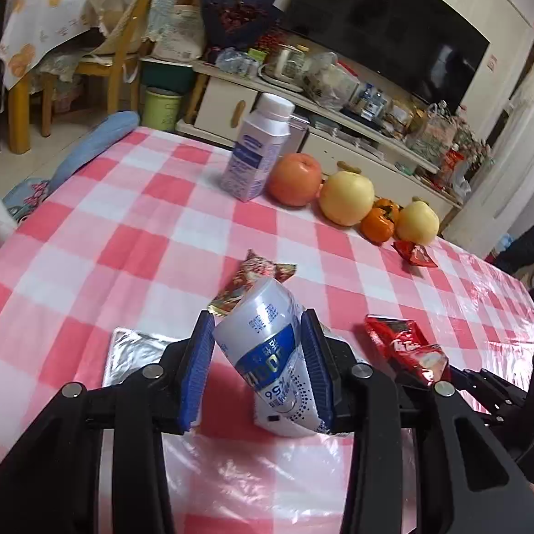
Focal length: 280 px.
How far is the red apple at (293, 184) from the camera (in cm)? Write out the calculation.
Actual size ≈ 7.6 cm
Endpoints: (286, 205), (304, 153)
Apparent size = √((304 - 286)² + (205 - 153)²) = 55 px
Distance from the camera = focal length × actual size / apparent size = 280 × 7.6 / 55 = 38.7 cm
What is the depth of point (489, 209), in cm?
132.9
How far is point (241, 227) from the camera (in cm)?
31.6
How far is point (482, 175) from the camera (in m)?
1.38
